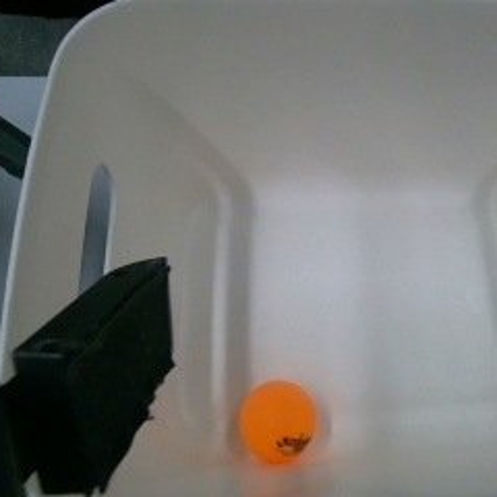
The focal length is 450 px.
### What's the depth to the orange ball, in millimeters? Number only.
235

### Can you estimate how wide the orange ball actually is, in millimeters? Number only.
40

